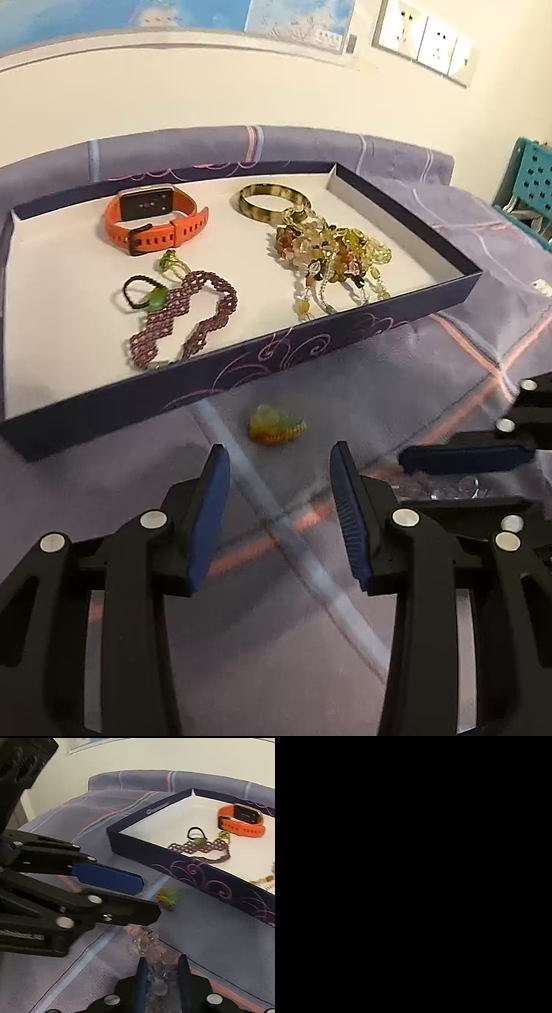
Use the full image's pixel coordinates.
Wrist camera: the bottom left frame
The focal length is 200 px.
<question>Which is nearer to us in this shot, the spot at (74, 996) or the spot at (161, 827)? Reply in plain English.</question>
<answer>From the camera's viewpoint, the closer of the spot at (74, 996) and the spot at (161, 827) is the spot at (74, 996).</answer>
<question>depth of the spot at (184, 950)
(in centimetres) Reply in plain English.</question>
<answer>From where the picture was taken, the spot at (184, 950) is about 12.6 centimeters away.</answer>
<question>Of the spot at (262, 996) and the spot at (133, 802), which has the smaller depth? Reply in plain English.</question>
<answer>Comparing the spot at (262, 996) and the spot at (133, 802), the smaller distance from the camera belongs to the spot at (262, 996).</answer>
